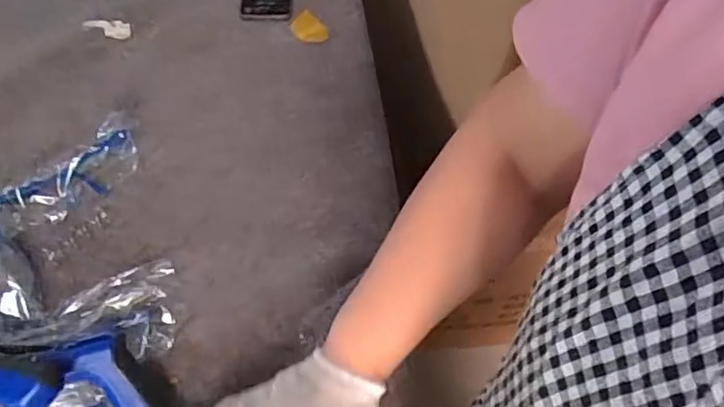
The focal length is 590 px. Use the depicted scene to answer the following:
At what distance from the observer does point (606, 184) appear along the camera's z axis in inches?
10.41

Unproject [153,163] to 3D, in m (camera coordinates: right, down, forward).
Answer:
(-0.261, -0.050, 0.729)

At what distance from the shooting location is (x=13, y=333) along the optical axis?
0.560m

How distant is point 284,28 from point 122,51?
236 millimetres

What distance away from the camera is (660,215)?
221 mm

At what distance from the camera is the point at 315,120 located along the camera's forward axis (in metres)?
0.751

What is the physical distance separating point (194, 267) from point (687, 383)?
1.680 feet

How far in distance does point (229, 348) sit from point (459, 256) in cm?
27.1

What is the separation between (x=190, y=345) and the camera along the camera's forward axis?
1.862 feet

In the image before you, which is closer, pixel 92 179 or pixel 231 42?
pixel 92 179

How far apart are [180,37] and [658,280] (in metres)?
0.762

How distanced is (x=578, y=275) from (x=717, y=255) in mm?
64

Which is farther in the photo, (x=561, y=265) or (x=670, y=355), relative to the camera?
(x=561, y=265)

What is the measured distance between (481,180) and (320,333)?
26.9 cm

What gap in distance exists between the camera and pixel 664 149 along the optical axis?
22.7cm

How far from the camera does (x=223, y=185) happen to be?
2.286ft

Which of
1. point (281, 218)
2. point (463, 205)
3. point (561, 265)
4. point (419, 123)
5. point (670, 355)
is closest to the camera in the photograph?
point (670, 355)

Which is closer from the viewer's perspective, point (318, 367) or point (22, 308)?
point (318, 367)

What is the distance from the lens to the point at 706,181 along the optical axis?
20.7 cm

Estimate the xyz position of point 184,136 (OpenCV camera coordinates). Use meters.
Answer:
(-0.231, -0.087, 0.757)

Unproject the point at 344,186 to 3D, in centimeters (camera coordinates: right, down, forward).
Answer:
(-2.1, -2.0, 69.2)

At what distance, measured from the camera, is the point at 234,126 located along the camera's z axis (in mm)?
757

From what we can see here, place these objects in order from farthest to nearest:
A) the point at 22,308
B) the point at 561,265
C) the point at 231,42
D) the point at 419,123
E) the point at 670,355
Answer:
1. the point at 419,123
2. the point at 231,42
3. the point at 22,308
4. the point at 561,265
5. the point at 670,355
